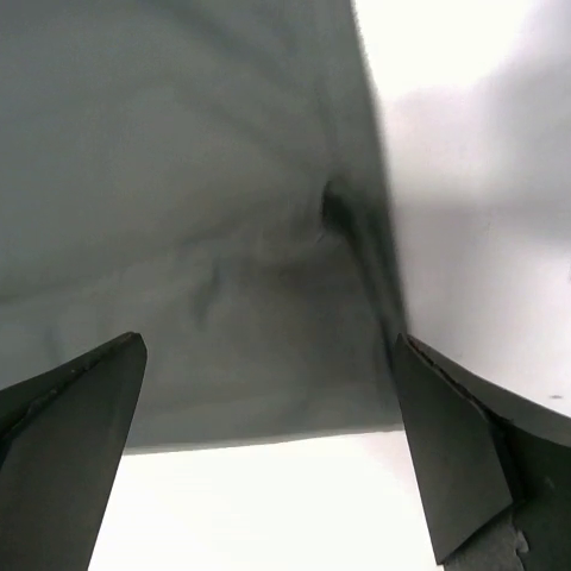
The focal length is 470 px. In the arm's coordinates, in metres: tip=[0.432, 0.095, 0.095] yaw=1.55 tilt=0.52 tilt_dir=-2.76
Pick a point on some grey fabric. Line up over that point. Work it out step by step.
Grey fabric: pixel (123, 161)
Where the gripper would land: (312, 260)
Error right in the image ≈ -0.091 m
Error up in the image ≈ 0.043 m
Image right, in the arm's axes = (cos(yaw), sin(yaw)) = (cos(1.55), sin(1.55)) = (0.021, 1.000)
Image up, in the arm's axes = (-sin(yaw), cos(yaw)) = (-1.000, 0.021)
Move = error right · image right + error up · image up = -0.091 · (0.021, 1.000) + 0.043 · (-1.000, 0.021) = (-0.045, -0.090) m
Target = tip + move = (0.432, 0.095) + (-0.045, -0.090) = (0.387, 0.005) m
Distance to move = √((-0.045)² + (-0.090)²) = 0.101 m
Lined up to begin with (within 0.02 m)? 0.101 ≥ 0.02, so no
